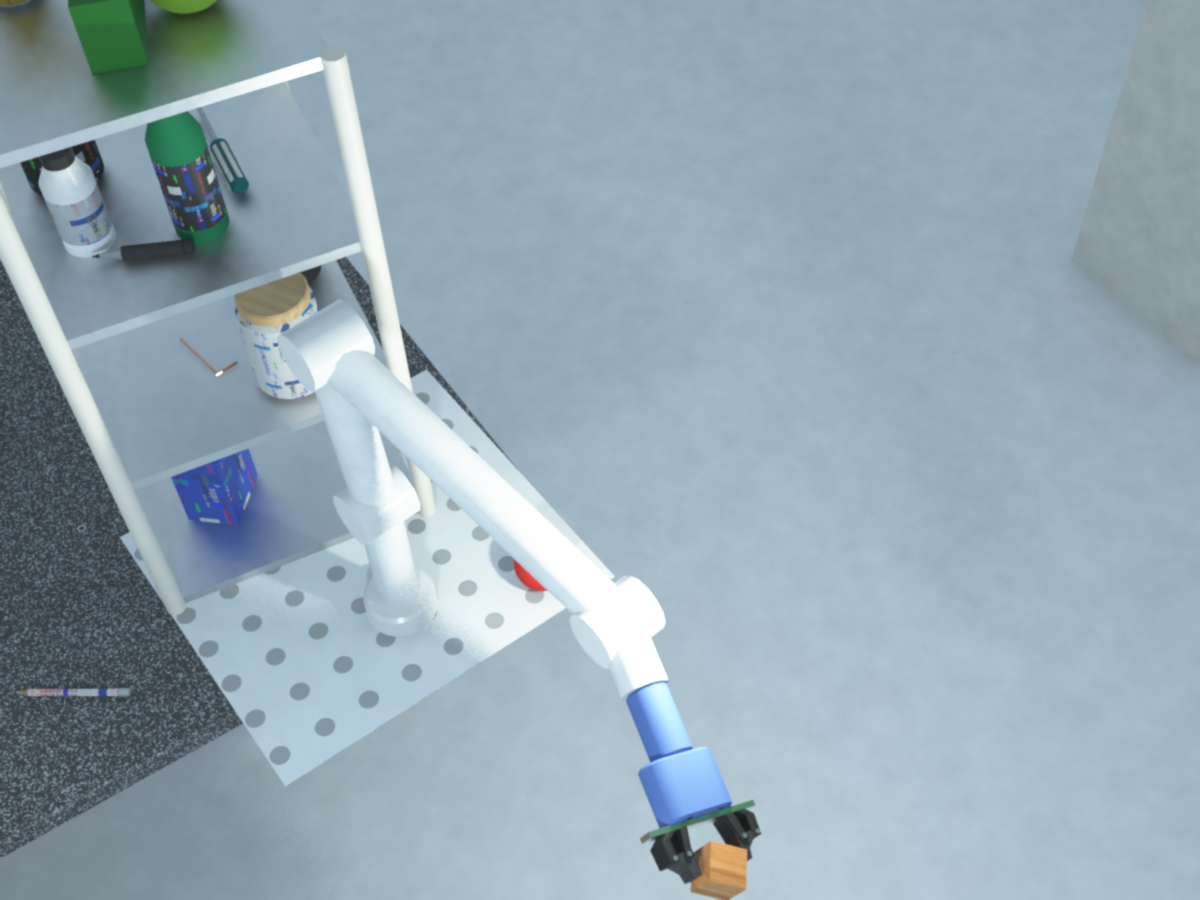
[INFO] distance the block near (720, 871) to the screwdriver near (226, 160): 0.83 meters.
[INFO] the pencil near (76, 692) depth estimate: 1.64 meters.
[INFO] camera depth of the block near (720, 871): 1.30 meters.
[INFO] depth at the screwdriver near (226, 160): 1.50 meters.
[INFO] the bottle near (75, 204) camera distance: 1.40 meters.
